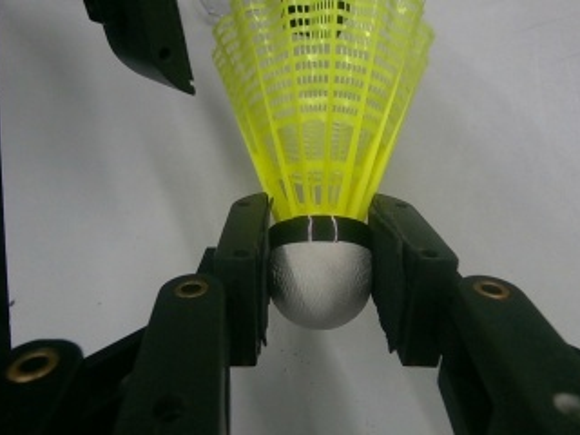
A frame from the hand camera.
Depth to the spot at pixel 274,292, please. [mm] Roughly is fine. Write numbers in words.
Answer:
Eighty-eight millimetres
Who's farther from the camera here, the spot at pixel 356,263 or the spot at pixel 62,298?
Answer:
The spot at pixel 62,298
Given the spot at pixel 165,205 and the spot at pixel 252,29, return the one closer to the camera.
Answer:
The spot at pixel 252,29
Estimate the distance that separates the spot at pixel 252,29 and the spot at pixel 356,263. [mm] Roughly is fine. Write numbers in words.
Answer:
Fifty-four millimetres
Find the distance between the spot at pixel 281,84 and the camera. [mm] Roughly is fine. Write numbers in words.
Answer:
Eighty-one millimetres
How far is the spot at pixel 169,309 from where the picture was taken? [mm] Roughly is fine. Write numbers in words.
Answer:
Sixty-three millimetres
